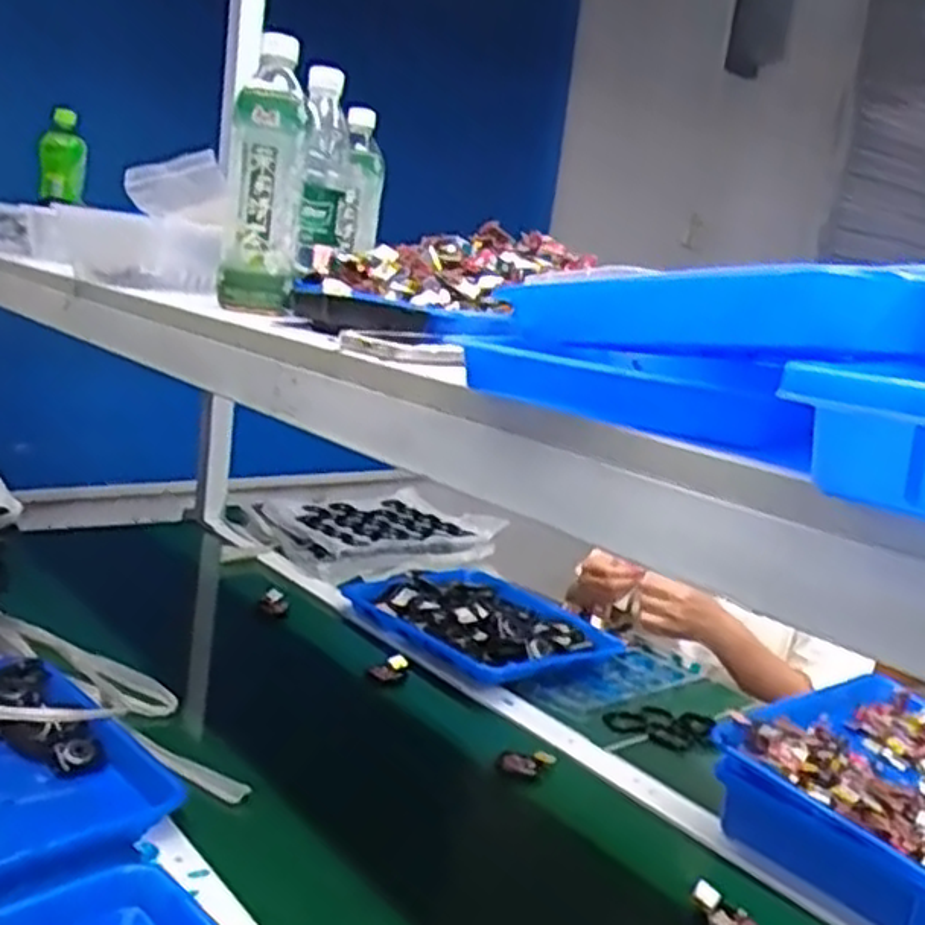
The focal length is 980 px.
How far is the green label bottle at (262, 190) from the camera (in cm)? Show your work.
Edges: (282, 33), (253, 313)
Physical size: about 23.0 cm
Size in the image = sqrt((282 - 253)^2 + (313 - 33)^2) = 281 px
Distance = focal length * physical size / size in the image = 980 * 23.0 / 281 = 80.2 cm
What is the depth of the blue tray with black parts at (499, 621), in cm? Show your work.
Edges: (341, 590), (624, 649)
Physical size: about 38.7 cm
Size in the image = sqrt((624 - 341)^2 + (649 - 590)^2) = 289 px
Distance = focal length * physical size / size in the image = 980 * 38.7 / 289 = 131.2 cm
